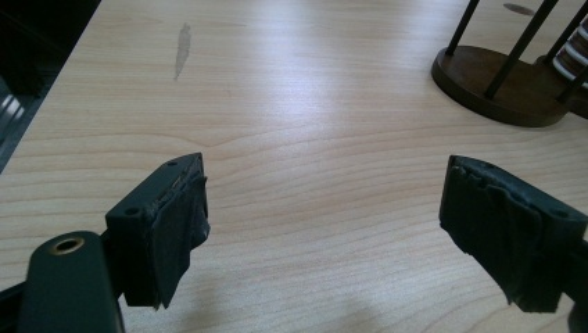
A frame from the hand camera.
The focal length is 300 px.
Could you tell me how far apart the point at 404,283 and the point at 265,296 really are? 5.7 cm
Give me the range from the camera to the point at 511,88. 23.7 cm
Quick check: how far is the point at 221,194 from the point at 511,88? 23.9 cm
